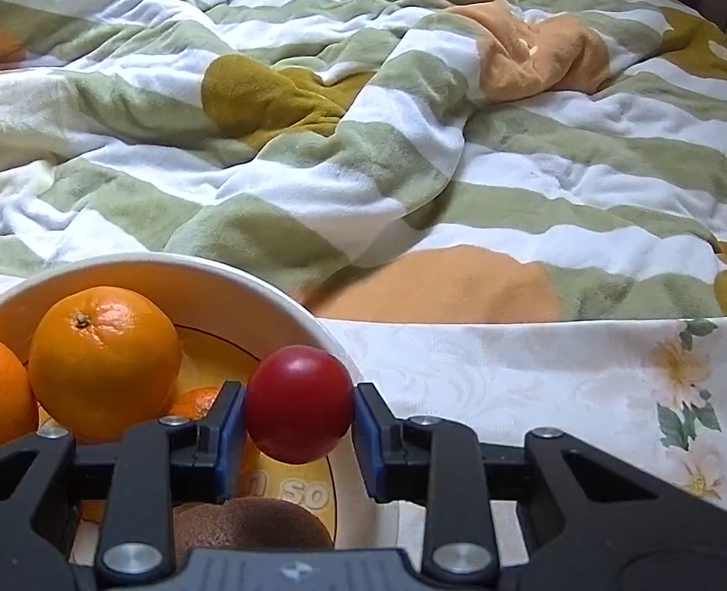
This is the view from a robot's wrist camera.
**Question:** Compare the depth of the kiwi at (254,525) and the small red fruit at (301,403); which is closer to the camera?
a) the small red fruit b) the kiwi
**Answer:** a

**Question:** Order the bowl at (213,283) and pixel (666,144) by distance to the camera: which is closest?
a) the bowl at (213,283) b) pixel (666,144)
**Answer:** a

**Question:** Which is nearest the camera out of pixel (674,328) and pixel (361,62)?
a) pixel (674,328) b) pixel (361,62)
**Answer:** a

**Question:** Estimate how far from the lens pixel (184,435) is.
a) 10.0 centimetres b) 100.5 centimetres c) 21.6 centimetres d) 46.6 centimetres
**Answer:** a

